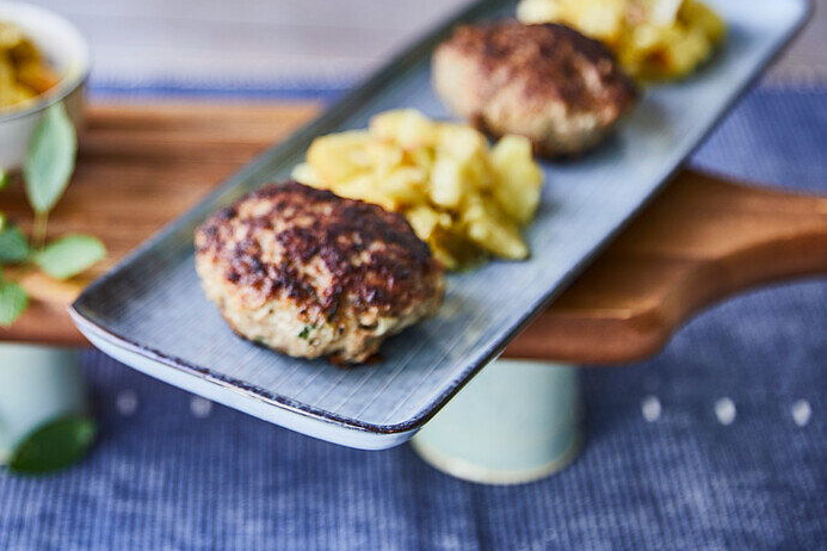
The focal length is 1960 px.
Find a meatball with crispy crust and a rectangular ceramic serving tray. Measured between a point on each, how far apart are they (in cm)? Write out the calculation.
Meatball with crispy crust: at (315, 272), depth: about 65.7 cm
Rectangular ceramic serving tray: at (475, 301), depth: about 68.8 cm
Gap in the image plane: about 6.0 cm
Depth gap = 68.8 - 65.7 = 3.1 cm
Distance = sqrt(gap in the image plane^2 + depth gap^2) = sqrt(6.0^2 + 3.1^2) = 6.8 cm
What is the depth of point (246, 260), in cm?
66.4
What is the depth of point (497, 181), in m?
0.73
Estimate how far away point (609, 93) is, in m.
0.77
